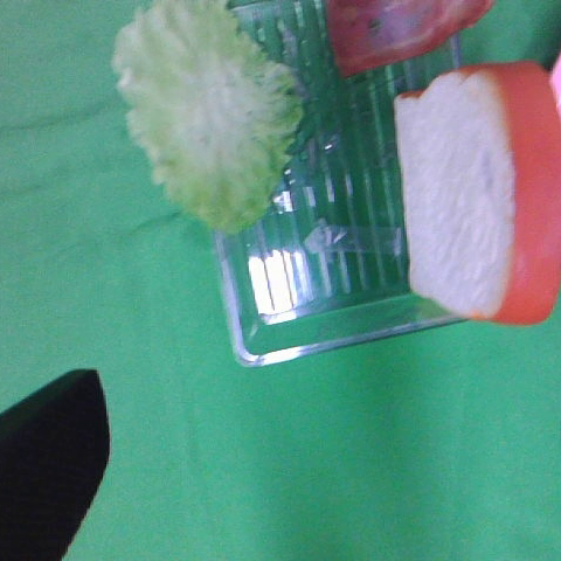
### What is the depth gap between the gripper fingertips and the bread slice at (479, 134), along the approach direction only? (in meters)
Approx. 0.105 meters.

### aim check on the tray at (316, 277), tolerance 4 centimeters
No.

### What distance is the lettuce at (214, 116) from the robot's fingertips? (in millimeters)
Approx. 206 millimeters.

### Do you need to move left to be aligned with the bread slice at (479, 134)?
No.

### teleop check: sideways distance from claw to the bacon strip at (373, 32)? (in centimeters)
Right by 2.4 centimeters.

